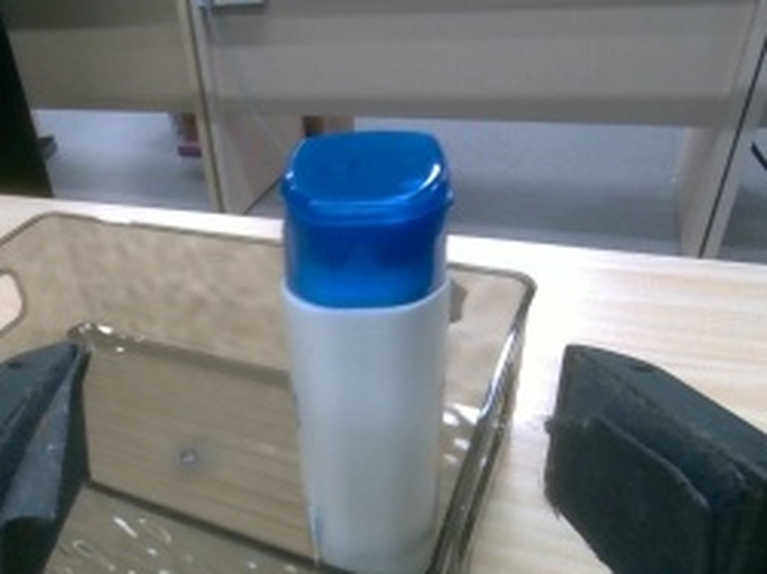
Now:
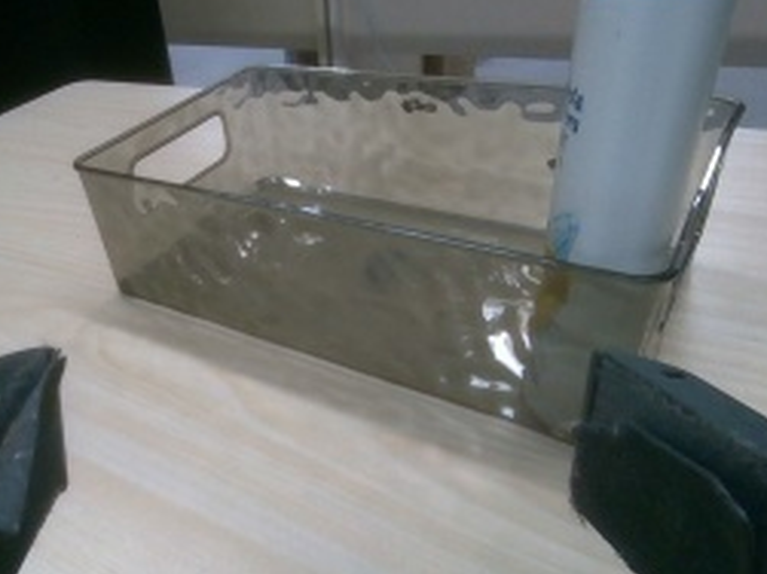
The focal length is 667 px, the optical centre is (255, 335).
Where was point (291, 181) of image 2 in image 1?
[106, 329]
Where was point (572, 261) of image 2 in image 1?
[325, 560]
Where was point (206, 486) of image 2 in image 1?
out of view
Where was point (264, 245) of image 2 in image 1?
hidden
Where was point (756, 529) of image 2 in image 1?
on the gripper
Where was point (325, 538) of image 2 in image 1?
out of view
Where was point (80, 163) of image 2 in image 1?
out of view
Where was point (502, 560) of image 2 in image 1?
out of view
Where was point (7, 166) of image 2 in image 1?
out of view
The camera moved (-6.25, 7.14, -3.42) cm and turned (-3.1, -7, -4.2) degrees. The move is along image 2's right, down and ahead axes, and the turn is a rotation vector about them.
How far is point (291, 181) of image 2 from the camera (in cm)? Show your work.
Match in image 1: (106, 329)
Lens distortion: small
With the camera's turn undone = (106, 329) rotated by (3.1, 7, 4.2) degrees = (192, 286)
Parallax in y = 286 - 181 = 105 px
Pixels from centre = 286 - 335 = -49 px
Depth = (focal length * move down - pixels from centre * move ahead) / parallax = (667 * 7.14 - (-49) * (-3.42)) / 105 = (4762.38 - 167.58) / 105 = 4594.8 / 105 = 43.8 cm
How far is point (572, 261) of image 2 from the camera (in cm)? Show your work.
Match in image 1: (325, 560)
Lens distortion: small
With the camera's turn undone = (325, 560) rotated by (3.1, 7, 4.2) degrees = (391, 532)
Parallax in y = 532 - 261 = 271 px
Pixels from centre = 532 - 335 = 197 px
Depth = (focal length * move down - pixels from centre * move ahead) / parallax = (667 * 7.14 - 197 * (-3.42)) / 271 = (4762.38 - (-673.74)) / 271 = 5436.12 / 271 = 20.1 cm
